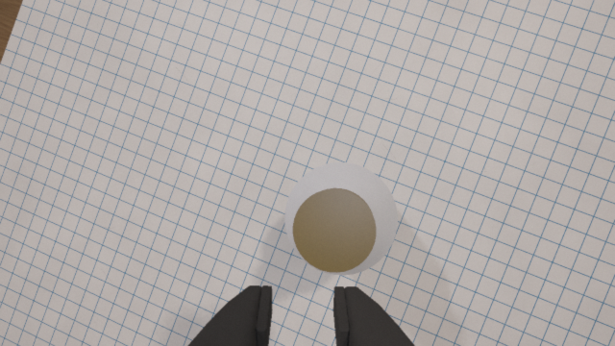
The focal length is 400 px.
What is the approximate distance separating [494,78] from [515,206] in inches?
3.48

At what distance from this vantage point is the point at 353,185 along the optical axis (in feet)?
0.54

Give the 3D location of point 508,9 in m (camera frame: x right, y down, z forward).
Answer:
(0.138, -0.112, 0.274)

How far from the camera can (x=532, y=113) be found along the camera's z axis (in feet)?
0.89

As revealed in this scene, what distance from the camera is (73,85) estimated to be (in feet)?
1.04

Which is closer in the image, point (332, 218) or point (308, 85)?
point (332, 218)

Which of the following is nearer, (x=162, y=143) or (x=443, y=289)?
(x=443, y=289)

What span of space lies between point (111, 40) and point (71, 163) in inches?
4.01

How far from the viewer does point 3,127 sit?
324mm

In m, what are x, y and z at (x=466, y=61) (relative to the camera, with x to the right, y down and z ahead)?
(0.110, -0.077, 0.277)

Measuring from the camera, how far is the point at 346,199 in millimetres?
143

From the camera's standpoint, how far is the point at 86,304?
0.31 metres

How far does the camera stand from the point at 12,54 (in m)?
0.32

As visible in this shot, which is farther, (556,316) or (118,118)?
(118,118)

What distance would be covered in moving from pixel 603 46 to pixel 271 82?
226mm

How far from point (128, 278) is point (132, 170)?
83mm

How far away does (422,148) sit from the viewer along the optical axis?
0.918 feet
